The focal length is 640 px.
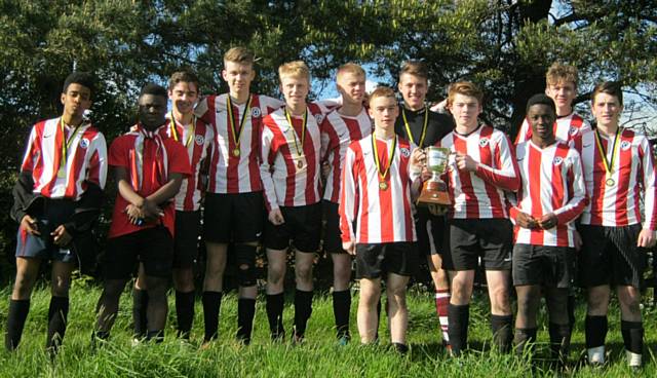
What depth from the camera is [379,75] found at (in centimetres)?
966

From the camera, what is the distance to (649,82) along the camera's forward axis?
347 inches

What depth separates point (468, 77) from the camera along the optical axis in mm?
9672

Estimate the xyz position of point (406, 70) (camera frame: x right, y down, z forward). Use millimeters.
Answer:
(637, -975, 5266)

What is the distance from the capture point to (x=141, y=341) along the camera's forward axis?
397cm

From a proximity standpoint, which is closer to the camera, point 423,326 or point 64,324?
point 64,324

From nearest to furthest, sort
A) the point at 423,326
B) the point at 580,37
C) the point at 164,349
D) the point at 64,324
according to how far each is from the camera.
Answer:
the point at 164,349 < the point at 64,324 < the point at 423,326 < the point at 580,37

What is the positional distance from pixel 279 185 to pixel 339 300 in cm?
106

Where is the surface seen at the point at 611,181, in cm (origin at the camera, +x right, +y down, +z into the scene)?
(210, -6, 475)

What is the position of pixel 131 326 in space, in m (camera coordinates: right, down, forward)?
(-1.94, 1.35, 6.33)

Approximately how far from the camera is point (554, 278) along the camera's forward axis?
14.7ft

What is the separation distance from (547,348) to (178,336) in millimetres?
2859

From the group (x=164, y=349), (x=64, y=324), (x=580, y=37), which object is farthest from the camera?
(x=580, y=37)

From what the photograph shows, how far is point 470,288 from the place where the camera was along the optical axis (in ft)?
15.5

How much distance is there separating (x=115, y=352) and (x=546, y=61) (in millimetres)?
7390

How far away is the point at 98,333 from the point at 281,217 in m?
1.58

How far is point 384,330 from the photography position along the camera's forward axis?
257 inches

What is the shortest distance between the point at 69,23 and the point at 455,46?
511 cm

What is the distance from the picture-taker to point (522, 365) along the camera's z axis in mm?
3965

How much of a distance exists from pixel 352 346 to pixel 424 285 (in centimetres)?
522

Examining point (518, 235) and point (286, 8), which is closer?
point (518, 235)

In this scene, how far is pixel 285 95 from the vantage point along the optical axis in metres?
5.30

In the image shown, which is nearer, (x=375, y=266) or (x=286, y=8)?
(x=375, y=266)
